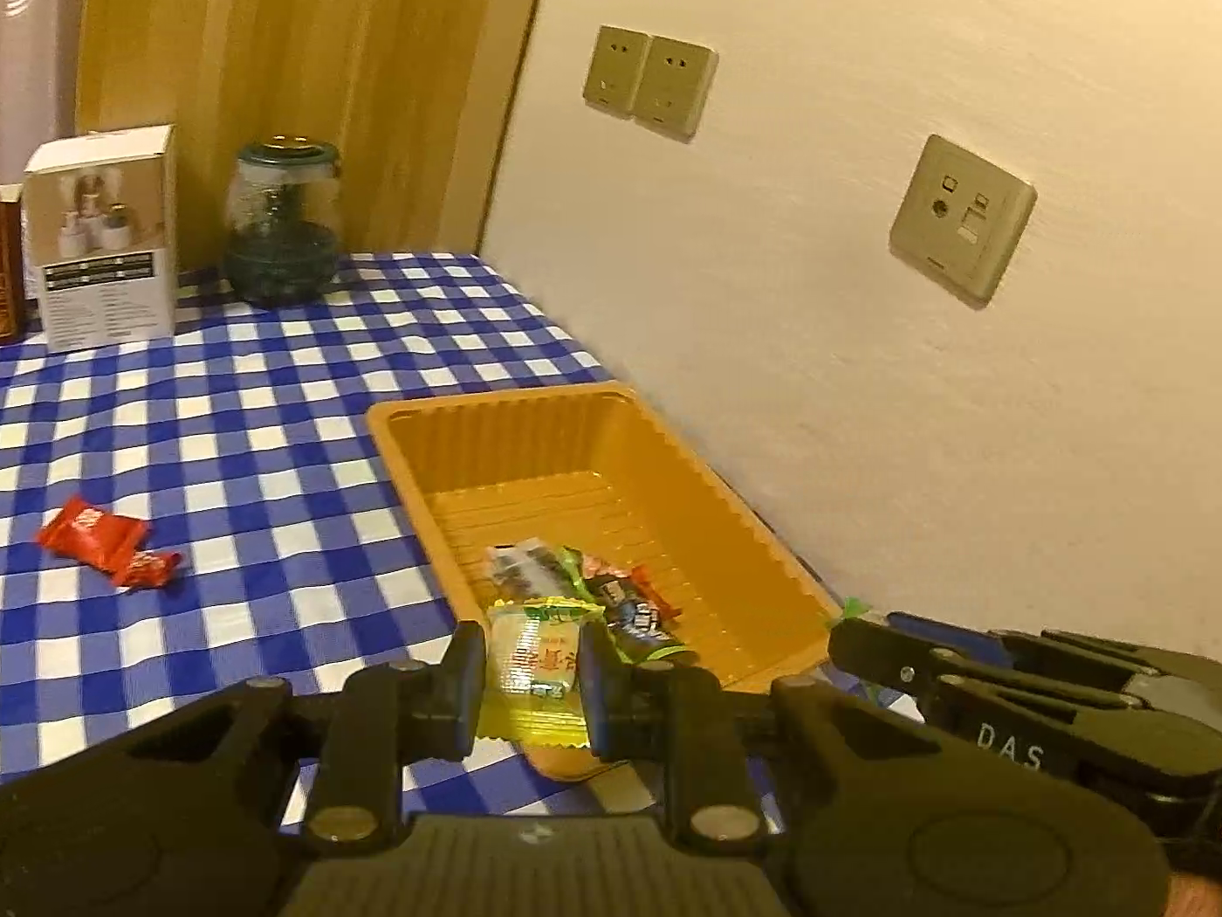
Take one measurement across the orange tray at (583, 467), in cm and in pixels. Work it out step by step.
Actual size: about 26.6 cm
Edge pixels: (385, 462), (805, 569)
Size in pixels = sqrt((805 - 385)^2 + (569 - 462)^2) = 433 px
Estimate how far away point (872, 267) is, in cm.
39.7
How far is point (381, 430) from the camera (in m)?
0.401
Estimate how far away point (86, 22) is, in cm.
40.0
